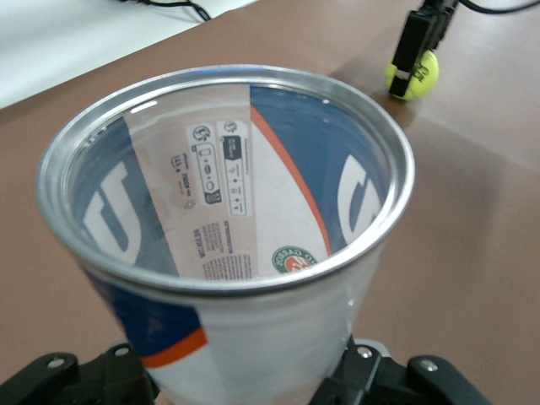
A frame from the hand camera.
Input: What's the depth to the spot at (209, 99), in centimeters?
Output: 13.5 centimeters or so.
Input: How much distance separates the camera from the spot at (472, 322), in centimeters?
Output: Estimated at 26.4 centimeters.
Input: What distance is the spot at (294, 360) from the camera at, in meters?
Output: 0.090 meters or so.
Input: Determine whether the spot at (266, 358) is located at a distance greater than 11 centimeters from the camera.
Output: No.
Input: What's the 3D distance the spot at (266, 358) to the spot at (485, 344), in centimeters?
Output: I get 24.9 centimeters.
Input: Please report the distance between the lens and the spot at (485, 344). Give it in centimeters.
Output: The depth is 25.4 centimeters.
